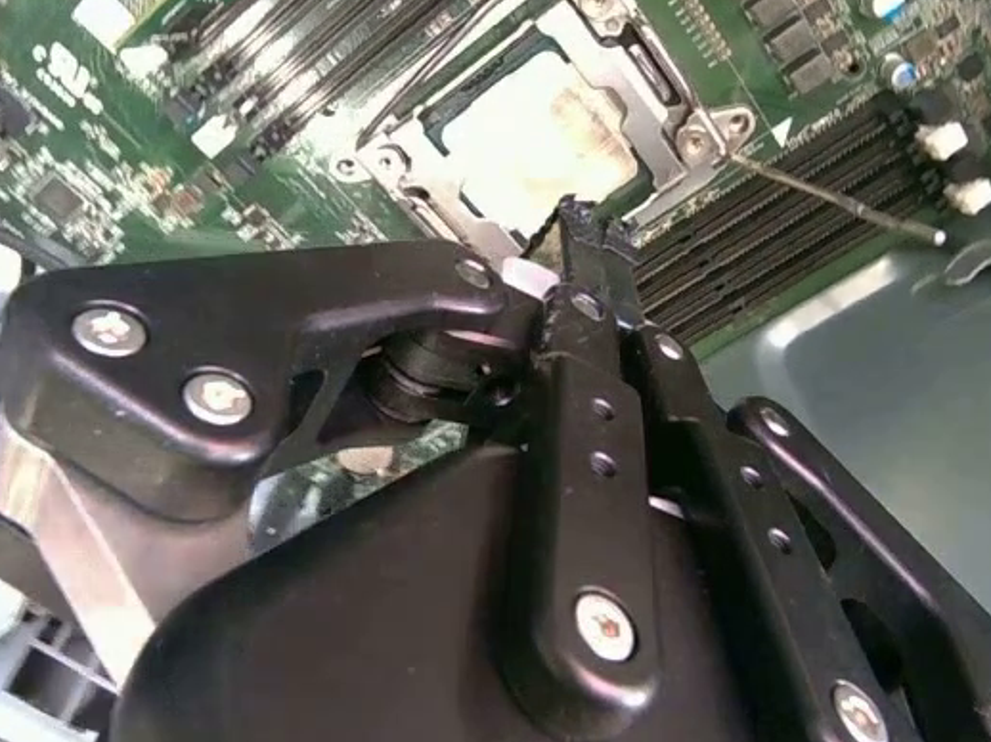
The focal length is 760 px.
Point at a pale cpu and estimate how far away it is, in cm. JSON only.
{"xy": [525, 129], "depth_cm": 20.0}
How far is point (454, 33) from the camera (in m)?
0.194
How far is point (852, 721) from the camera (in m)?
0.064
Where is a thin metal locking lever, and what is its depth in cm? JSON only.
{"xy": [852, 201], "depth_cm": 21.8}
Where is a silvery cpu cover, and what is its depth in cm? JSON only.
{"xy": [630, 31], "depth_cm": 19.3}
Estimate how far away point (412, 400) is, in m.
0.107
